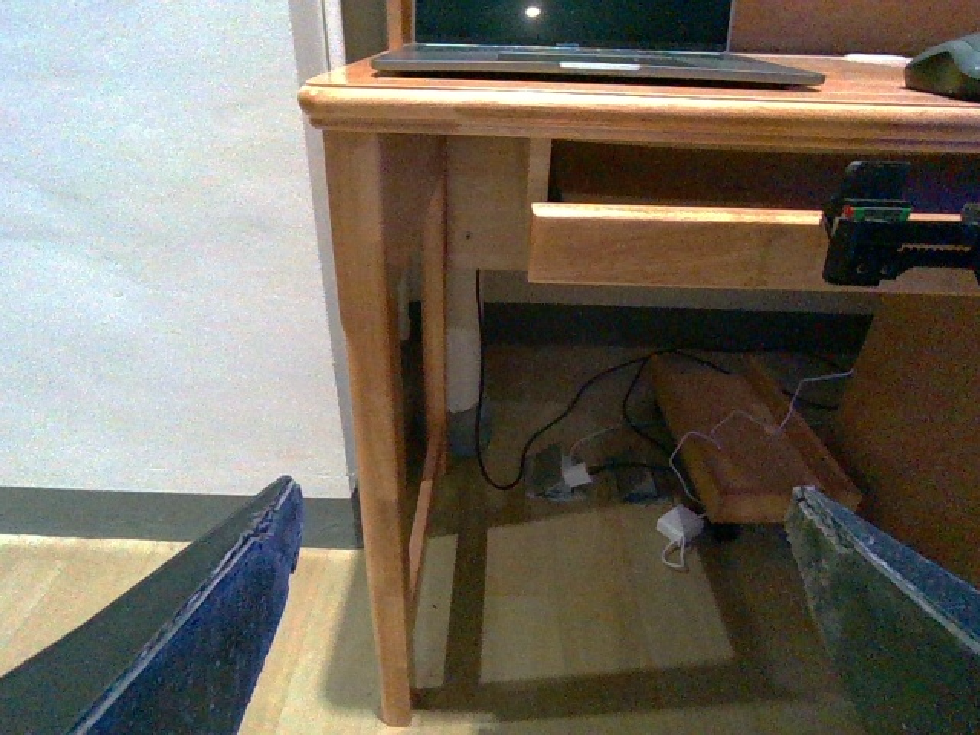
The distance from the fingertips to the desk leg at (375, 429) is 41.7 cm.
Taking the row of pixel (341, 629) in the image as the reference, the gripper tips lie above it.
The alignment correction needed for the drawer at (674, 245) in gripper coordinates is 9.9 cm to the right and 4.2 cm down.
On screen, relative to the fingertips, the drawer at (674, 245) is higher.
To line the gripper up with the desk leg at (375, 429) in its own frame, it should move 10.2 cm to the left and 22.1 cm down.
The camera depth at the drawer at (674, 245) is 35.5 cm.
